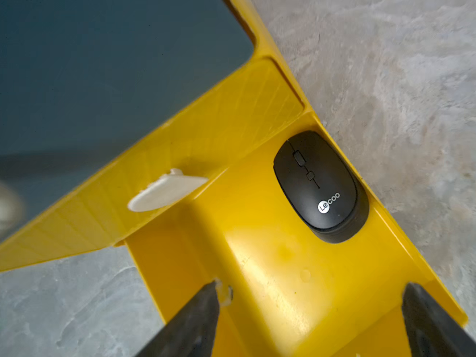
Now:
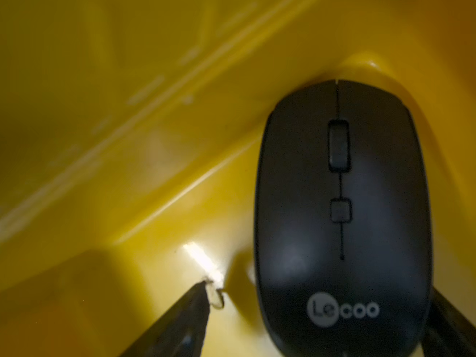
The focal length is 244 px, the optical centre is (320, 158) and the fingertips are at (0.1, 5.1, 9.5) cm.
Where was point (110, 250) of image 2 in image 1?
[192, 202]
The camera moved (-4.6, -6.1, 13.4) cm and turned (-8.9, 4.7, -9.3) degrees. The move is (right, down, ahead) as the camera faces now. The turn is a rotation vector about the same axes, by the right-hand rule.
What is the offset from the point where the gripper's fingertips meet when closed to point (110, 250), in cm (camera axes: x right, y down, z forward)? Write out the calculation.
Match in image 1: (192, 202)
Lens distortion: small
Without the rotation = (192, 202) rotated by (8.9, -4.7, 9.3) degrees = (164, 141)
Disparity in y = 141 − 250 = -109 px
Pixels from centre = 141 − 158 = -17 px
Depth = (focal length × move down − pixels from centre × move ahead) / disparity = (244 × (-6.1) − (-17) × 13.4) / (-109) = (-1488.4 − (-227.8)) / (-109) = -1260.6 / (-109) = 11.6 cm
Right of the camera ≈ -10.0 cm
Down from the camera ≈ 4.1 cm
Offset = (right, down, depth) − fingertips = (-10.0, 4.1, 11.6) − (0.1, 5.1, 9.5) = (-10.1, -1.0, 2.1) cm
Would closing now pinch that exact spot? no
